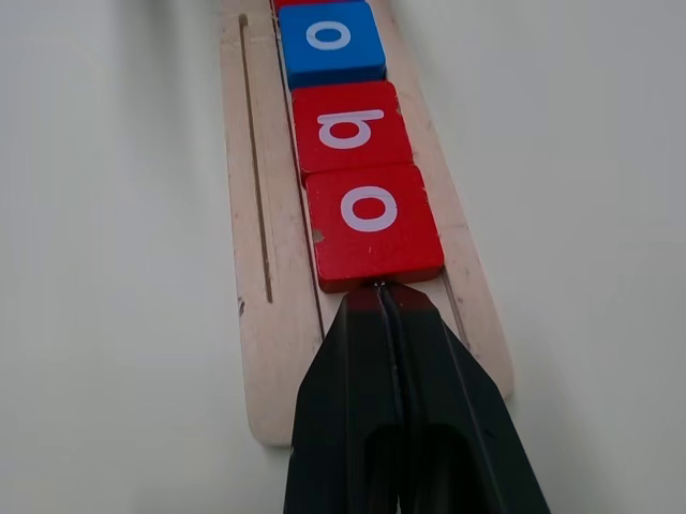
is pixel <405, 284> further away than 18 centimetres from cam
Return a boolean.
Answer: false
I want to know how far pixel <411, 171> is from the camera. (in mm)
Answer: ~107 millimetres
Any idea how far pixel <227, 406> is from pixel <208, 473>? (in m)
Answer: ~0.014 metres
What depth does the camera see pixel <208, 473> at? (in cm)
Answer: ~8.8 centimetres
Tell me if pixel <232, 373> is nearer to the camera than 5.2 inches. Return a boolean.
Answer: true
